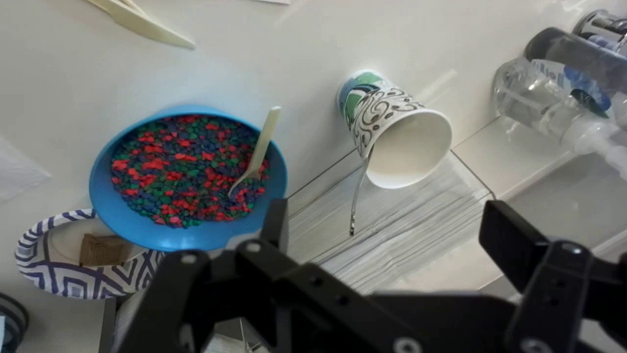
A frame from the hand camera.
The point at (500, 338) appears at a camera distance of 8.0 cm.
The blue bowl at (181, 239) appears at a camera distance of 38.8 cm.
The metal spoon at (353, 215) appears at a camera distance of 42.9 cm.
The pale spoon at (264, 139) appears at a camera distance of 31.6 cm.
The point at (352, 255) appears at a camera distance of 39.1 cm.
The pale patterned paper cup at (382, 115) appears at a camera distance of 31.1 cm.
